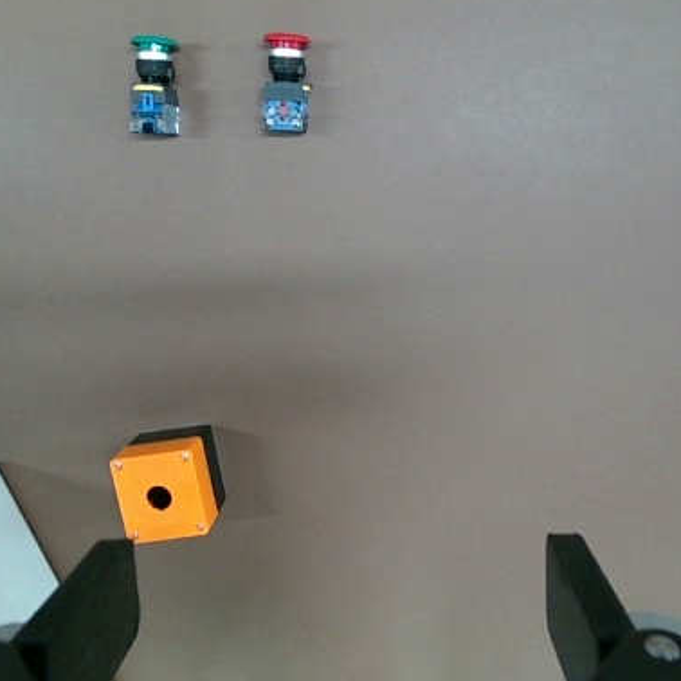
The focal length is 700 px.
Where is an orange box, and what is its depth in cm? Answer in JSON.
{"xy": [164, 476], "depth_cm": 59.0}
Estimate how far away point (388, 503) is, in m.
0.658
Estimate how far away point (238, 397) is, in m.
0.643
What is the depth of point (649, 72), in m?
0.584
